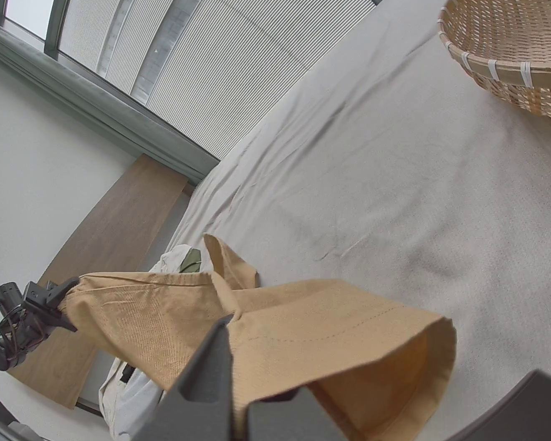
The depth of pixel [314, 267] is 27 cm.
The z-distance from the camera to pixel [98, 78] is 100 cm.
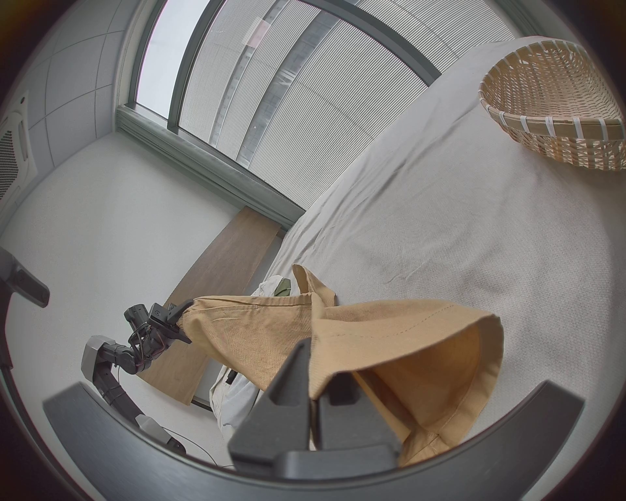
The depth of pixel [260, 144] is 120 cm.
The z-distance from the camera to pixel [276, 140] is 115 cm.
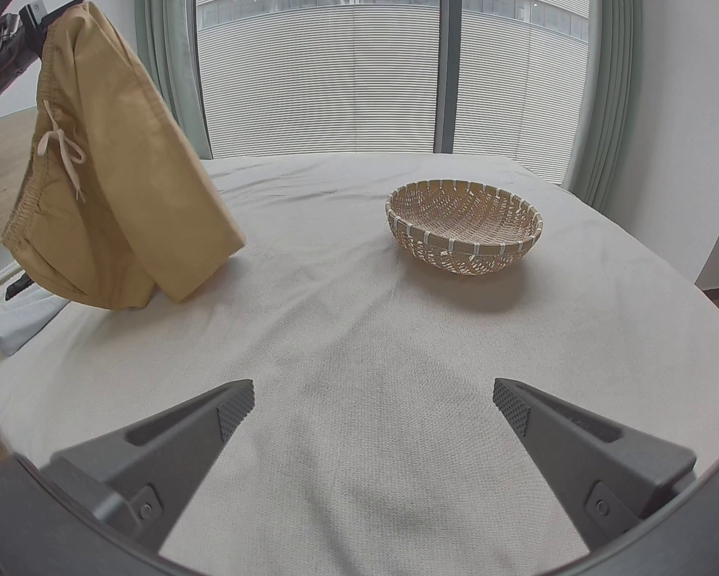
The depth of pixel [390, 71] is 107 cm.
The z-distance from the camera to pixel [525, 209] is 41 cm.
